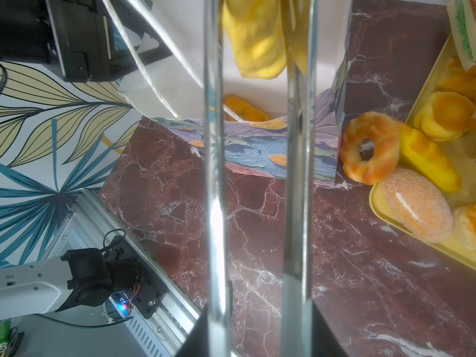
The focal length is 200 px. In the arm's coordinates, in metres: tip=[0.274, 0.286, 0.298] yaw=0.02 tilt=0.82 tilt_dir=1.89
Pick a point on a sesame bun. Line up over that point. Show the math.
Sesame bun: pixel (416, 208)
Going straight down, the gripper lands at: (309, 257)
Error right in the picture: about 0.154 m
Error up in the picture: about 0.064 m
Picture right, in the arm's axes = (cos(yaw), sin(yaw)) = (cos(0.02), sin(0.02)) = (1.000, 0.020)
Picture up, in the arm's axes = (-sin(yaw), cos(yaw)) = (-0.020, 1.000)
Move = error right * picture right + error up * picture up = 0.154 * (1.000, 0.020) + 0.064 * (-0.020, 1.000) = (0.153, 0.067) m
Goal = tip + move = (0.274, 0.286) + (0.153, 0.067) = (0.427, 0.353) m
Length of the move = sqrt(0.153^2 + 0.067^2) = 0.167 m
Lined up before moving (within 0.02 m)? 0.167 >= 0.02, so no
